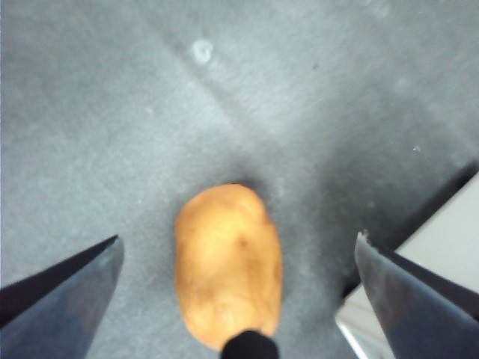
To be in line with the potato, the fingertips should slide 8 millimetres to the left.
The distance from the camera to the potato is 162 millimetres.
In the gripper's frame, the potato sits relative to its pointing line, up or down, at 28 millimetres down.
